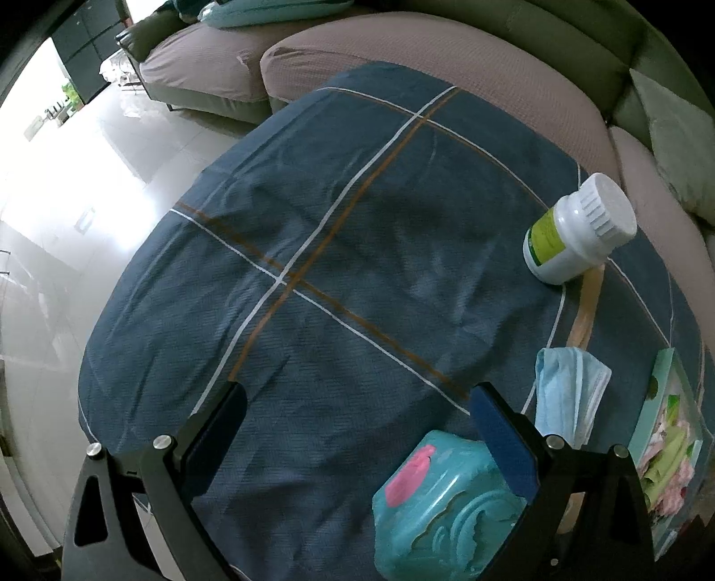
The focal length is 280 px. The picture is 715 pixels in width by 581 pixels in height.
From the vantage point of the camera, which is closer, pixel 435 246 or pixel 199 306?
pixel 199 306

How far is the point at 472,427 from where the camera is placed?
0.160 metres

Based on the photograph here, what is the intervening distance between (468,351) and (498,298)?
0.047 metres

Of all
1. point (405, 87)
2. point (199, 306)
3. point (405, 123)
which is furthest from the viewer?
point (405, 87)

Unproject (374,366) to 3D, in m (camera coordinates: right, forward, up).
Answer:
(0.011, 0.164, -0.036)

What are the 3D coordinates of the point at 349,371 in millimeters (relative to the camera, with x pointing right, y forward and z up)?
(-4, 163, -38)

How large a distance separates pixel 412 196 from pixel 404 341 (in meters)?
0.107

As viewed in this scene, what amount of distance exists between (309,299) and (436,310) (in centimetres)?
8.4

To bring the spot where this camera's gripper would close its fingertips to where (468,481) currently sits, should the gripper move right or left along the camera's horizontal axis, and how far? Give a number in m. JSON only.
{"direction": "right", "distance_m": 0.043}

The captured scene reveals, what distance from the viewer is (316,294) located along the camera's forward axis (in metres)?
0.175

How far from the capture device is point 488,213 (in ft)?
0.649

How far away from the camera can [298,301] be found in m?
0.173

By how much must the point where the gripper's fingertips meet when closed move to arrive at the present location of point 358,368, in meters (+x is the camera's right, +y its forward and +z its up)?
(0.002, 0.033, -0.002)

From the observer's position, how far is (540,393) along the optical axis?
0.156 m

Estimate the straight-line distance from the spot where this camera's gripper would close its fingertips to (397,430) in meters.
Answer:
0.053

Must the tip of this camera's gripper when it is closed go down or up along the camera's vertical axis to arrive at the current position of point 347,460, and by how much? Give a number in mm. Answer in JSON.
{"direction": "down", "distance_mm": 58}

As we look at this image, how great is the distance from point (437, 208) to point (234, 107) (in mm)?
718

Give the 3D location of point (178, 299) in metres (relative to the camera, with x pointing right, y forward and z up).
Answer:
(-0.126, 0.165, 0.006)

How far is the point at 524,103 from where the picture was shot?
10.79 inches

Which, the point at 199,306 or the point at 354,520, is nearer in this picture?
the point at 354,520

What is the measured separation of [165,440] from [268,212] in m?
0.163

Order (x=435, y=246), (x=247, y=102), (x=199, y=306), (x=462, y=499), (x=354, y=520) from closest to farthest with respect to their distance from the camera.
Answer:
(x=462, y=499) < (x=354, y=520) < (x=199, y=306) < (x=435, y=246) < (x=247, y=102)

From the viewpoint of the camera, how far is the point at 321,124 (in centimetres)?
20.8

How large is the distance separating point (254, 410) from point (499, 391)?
0.533ft

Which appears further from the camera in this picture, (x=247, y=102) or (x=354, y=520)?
(x=247, y=102)

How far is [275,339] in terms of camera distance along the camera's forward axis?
16.4 centimetres

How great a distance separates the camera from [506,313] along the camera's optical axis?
0.179 metres
